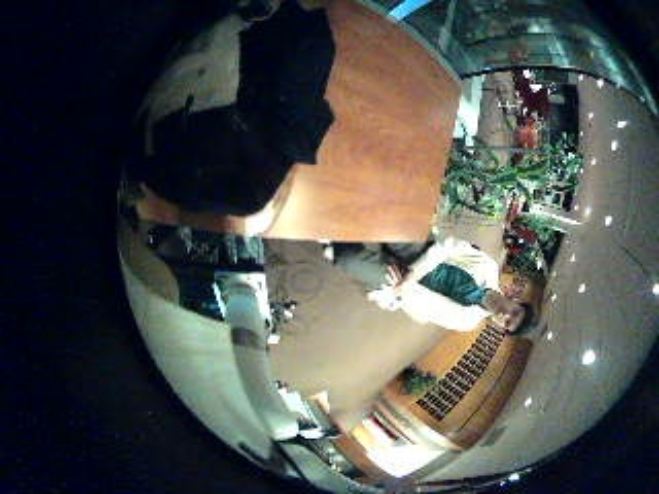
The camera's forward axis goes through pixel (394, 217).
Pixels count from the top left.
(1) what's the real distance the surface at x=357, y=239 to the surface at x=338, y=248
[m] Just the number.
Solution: 0.311
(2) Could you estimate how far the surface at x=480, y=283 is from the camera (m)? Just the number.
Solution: 0.746
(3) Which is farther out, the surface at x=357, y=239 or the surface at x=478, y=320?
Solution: surface at x=478, y=320
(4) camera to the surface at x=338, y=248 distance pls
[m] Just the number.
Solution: 0.622
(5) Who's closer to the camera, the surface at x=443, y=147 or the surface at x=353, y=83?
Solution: surface at x=353, y=83
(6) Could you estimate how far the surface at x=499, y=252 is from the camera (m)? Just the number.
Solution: 4.973
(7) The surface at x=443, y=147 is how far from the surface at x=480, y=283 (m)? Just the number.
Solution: 0.725
